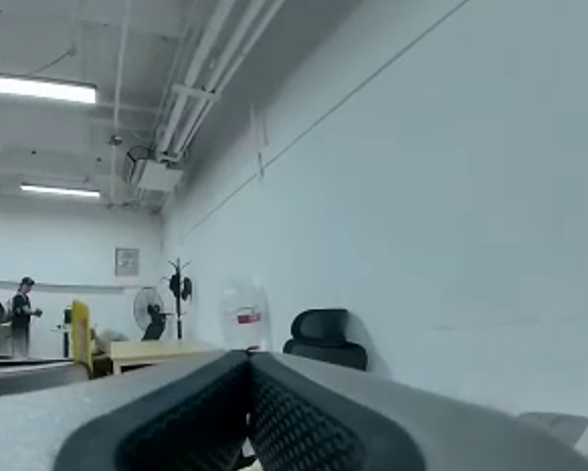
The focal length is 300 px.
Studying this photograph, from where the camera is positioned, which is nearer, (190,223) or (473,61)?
(473,61)

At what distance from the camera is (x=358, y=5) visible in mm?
1400

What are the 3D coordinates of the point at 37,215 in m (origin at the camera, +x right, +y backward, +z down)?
(-5.037, -4.799, -0.311)

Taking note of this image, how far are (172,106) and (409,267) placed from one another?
2.384 metres

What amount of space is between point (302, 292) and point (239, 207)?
3.770 feet

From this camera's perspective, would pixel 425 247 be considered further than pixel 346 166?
No

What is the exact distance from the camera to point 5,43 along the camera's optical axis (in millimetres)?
1924

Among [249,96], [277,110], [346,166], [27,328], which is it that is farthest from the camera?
[27,328]

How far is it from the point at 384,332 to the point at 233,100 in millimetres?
2633

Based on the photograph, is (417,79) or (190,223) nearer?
(417,79)

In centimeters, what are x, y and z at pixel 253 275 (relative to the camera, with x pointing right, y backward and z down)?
(-31.0, -234.9, 31.7)

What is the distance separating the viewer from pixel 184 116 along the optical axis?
2.672 m

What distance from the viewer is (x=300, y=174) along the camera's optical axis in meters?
1.868

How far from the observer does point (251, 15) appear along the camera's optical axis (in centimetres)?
151.3

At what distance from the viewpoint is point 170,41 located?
2.532 meters

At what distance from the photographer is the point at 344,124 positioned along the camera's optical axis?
59.99 inches

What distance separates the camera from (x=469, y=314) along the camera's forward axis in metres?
0.964

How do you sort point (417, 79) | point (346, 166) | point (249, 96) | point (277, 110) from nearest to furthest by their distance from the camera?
point (417, 79) → point (346, 166) → point (277, 110) → point (249, 96)

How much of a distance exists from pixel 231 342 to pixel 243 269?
0.633 metres

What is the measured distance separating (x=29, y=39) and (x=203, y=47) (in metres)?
2.163

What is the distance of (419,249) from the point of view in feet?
3.766

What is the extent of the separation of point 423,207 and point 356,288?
496 millimetres

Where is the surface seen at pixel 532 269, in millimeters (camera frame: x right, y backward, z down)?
(699, -798, 110)
